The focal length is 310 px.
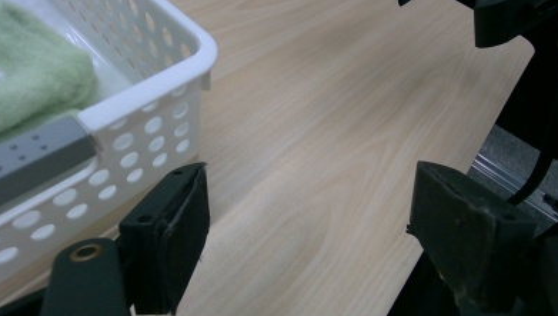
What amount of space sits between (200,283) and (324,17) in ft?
0.948

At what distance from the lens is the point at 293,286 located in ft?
0.544

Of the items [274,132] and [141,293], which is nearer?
[141,293]

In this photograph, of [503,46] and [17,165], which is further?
[503,46]

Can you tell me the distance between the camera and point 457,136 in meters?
0.261

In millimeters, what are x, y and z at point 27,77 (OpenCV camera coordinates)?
(-125, -40, 156)

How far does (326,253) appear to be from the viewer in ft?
0.589

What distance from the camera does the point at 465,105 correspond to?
288 millimetres

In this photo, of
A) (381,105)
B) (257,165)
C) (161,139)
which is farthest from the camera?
(381,105)

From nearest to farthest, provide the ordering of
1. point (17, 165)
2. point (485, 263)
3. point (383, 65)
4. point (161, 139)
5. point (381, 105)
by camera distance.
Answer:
point (485, 263)
point (17, 165)
point (161, 139)
point (381, 105)
point (383, 65)

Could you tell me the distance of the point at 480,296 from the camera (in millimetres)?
65

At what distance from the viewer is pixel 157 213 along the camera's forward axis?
0.068 meters

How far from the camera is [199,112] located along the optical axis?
6.54 inches

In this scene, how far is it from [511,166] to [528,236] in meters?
1.173

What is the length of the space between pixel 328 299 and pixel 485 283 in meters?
0.114

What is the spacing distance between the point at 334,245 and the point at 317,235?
0.012 metres

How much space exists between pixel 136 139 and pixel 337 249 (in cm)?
12.4

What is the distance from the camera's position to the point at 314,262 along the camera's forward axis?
0.576 feet

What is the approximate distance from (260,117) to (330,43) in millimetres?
129

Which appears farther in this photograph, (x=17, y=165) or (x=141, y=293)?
(x=17, y=165)

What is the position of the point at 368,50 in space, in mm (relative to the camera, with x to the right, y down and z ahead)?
(91, -108, 310)

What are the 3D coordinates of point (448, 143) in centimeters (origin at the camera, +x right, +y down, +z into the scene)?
(14.2, -1.2, 25.4)

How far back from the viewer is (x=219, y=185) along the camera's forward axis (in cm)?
19.2
